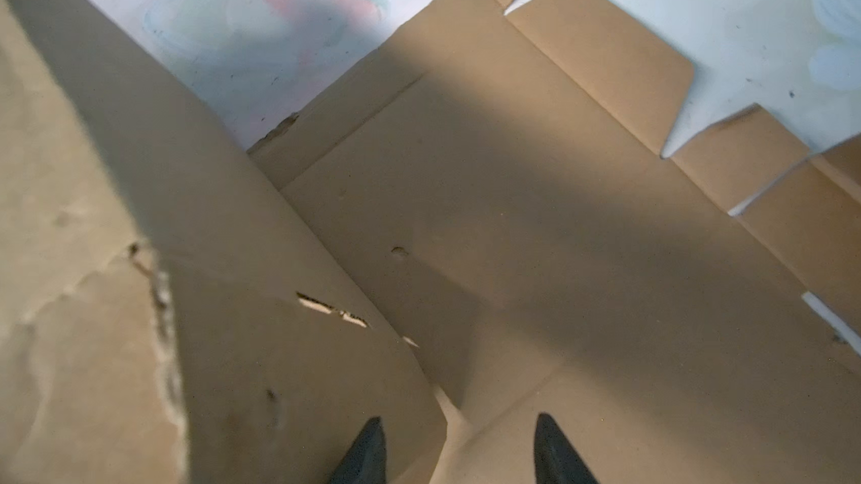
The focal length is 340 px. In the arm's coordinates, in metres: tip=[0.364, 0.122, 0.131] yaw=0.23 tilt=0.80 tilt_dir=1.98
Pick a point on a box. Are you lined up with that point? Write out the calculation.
Box: at (564, 235)
Going straight down, the gripper lands at: (485, 393)
Offset right in the image ≈ 0.054 m
Offset up in the image ≈ 0.088 m
Image right, in the arm's axes = (cos(yaw), sin(yaw)) = (cos(0.23), sin(0.23)) = (0.974, 0.228)
Image up, in the arm's axes = (-sin(yaw), cos(yaw)) = (-0.228, 0.974)
Move = offset right · image right + offset up · image up = 0.054 · (0.974, 0.228) + 0.088 · (-0.228, 0.974) = (0.033, 0.098) m
Goal = tip + move = (0.364, 0.122) + (0.033, 0.098) = (0.397, 0.220) m
Length of the move = √(0.033² + 0.098²) = 0.103 m
Lined up (within 0.02 m)? 0.103 ≥ 0.02, so no
